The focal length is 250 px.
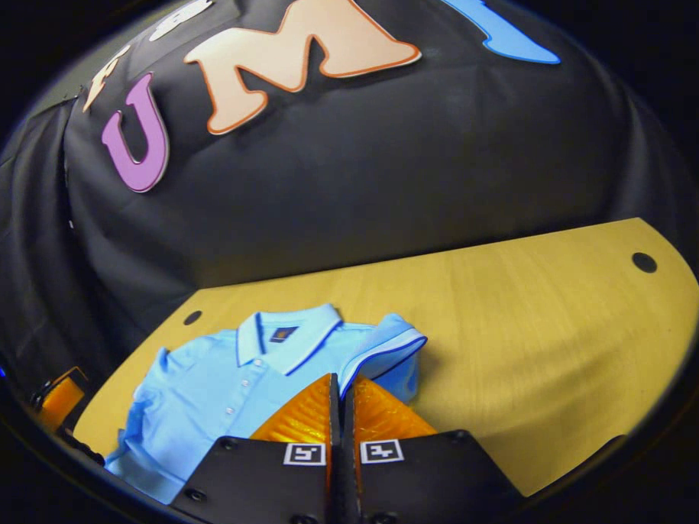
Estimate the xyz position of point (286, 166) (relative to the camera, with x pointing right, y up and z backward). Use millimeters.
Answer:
(-101, 174, -358)

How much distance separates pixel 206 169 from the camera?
36.7cm

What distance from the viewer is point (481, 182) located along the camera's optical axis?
32.5cm

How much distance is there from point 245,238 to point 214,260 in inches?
4.63

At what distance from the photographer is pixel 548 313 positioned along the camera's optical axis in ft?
0.669

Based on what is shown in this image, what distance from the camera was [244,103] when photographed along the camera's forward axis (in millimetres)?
295

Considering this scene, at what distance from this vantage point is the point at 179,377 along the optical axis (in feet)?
0.907

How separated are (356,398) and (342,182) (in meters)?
0.339

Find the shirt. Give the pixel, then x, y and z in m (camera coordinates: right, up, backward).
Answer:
(204,383), at (-0.202, -0.193, -0.258)

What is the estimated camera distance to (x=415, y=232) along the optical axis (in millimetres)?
396

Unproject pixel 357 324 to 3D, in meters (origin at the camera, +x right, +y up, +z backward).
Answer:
(0.010, -0.090, -0.303)

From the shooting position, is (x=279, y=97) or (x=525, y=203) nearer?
(x=279, y=97)

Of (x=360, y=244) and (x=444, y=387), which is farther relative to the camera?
(x=360, y=244)

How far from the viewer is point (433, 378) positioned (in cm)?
19.8

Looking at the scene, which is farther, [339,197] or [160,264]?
[160,264]

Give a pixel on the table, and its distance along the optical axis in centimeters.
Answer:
(540, 329), 19.2 centimeters

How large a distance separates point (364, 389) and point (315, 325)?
8.17 inches

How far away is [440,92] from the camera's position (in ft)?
0.845

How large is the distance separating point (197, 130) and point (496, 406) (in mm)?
604
